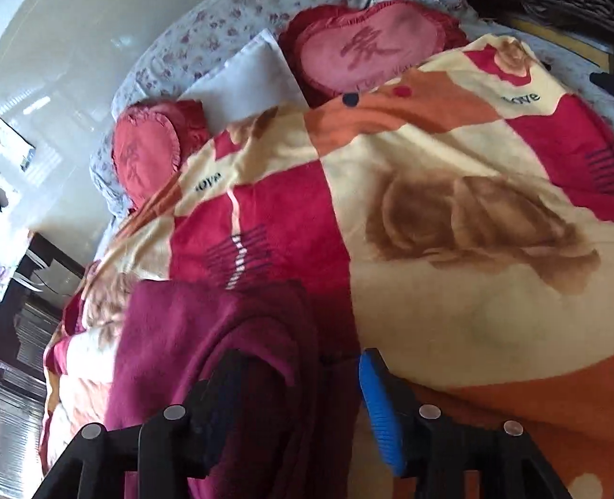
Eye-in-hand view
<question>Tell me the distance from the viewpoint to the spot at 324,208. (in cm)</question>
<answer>Approx. 30.0 cm</answer>
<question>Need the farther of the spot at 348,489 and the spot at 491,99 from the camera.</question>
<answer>The spot at 491,99</answer>
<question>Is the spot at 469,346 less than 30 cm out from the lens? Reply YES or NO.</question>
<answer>YES</answer>
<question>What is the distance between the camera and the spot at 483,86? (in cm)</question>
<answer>Approx. 32.2 cm</answer>
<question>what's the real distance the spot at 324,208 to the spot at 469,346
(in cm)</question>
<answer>Approx. 19.5 cm</answer>
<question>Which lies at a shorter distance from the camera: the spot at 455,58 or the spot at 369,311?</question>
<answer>The spot at 369,311</answer>
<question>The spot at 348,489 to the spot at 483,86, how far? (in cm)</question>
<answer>Approx. 49.5 cm</answer>
